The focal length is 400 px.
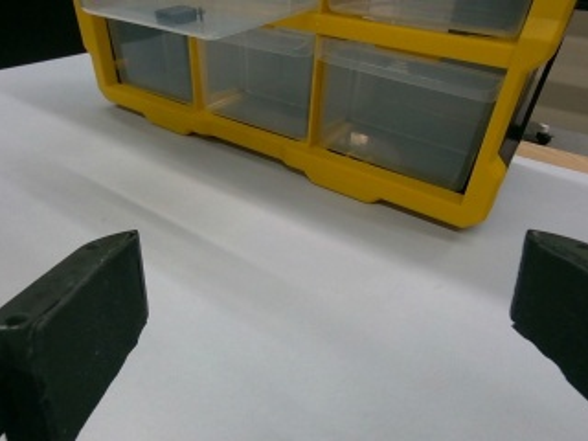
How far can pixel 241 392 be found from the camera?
0.17m

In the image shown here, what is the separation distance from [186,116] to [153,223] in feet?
0.44

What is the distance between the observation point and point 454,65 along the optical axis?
0.23 m

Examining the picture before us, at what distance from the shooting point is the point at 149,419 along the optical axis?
159mm

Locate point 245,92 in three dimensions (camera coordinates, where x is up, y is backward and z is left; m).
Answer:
(0.105, -0.329, 0.040)

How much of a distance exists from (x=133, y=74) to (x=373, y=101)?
0.26 meters

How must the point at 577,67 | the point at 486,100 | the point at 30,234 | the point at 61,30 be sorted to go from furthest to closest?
1. the point at 577,67
2. the point at 61,30
3. the point at 30,234
4. the point at 486,100

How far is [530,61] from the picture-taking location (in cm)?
20.1

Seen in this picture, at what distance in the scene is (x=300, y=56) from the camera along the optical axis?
0.27 meters

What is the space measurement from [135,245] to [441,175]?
22.7 cm

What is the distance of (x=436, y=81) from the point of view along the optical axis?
22.8 centimetres

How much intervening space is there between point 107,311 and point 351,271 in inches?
6.83

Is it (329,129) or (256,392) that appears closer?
(256,392)

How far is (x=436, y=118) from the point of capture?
251mm

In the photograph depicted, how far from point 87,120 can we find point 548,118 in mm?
1344

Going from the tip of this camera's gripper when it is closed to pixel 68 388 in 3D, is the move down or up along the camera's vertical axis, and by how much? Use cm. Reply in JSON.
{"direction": "down", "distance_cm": 1.9}

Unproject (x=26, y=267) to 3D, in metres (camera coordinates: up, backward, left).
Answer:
(-0.027, -0.225, 0.153)

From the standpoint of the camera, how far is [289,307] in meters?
0.21

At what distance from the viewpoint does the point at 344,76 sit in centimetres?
27.2

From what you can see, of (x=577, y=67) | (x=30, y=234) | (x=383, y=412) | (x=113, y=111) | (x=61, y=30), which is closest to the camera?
(x=383, y=412)

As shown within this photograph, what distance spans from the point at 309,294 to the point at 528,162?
0.881 ft

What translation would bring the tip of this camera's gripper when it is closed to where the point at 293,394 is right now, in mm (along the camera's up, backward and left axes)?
(-66, -58, 9)

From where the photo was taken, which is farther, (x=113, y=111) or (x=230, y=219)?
(x=113, y=111)

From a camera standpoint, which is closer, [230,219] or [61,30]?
[230,219]

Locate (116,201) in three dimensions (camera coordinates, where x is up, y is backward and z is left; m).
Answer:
(0.014, -0.282, 0.126)

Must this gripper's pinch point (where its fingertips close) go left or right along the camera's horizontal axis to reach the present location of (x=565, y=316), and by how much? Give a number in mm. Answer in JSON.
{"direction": "right", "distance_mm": 46}

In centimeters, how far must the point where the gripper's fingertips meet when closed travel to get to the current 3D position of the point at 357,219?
16.9
